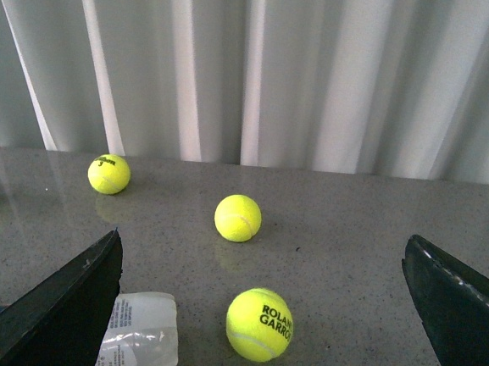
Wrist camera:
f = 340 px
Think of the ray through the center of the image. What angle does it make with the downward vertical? 57 deg.
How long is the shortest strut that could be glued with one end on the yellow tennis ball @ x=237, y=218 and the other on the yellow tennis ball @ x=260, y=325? 13 cm.
